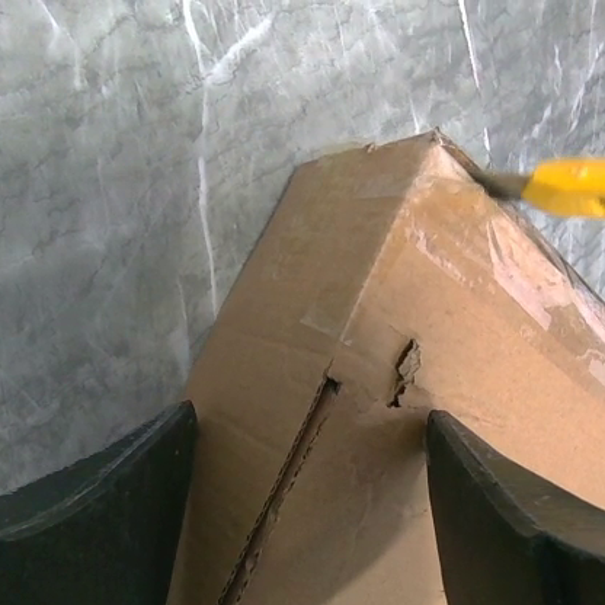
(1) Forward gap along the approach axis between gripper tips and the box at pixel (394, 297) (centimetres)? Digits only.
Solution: 1.3
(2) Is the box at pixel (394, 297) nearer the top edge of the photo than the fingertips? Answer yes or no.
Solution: yes
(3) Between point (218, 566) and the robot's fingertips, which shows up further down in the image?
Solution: point (218, 566)
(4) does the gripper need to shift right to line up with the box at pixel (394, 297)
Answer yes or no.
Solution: yes
